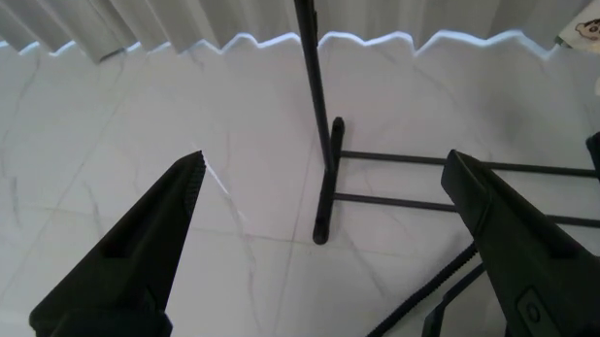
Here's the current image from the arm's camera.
Which is nearer in depth, point (367, 312) or point (65, 145)?
Answer: point (367, 312)
Is it point (115, 67) or point (239, 253) that's closer to the camera?
Answer: point (239, 253)
distance camera point (104, 203)
Give it in mm.
Answer: 991
Let me know the depth of point (235, 247). Give it in mm.
Answer: 857
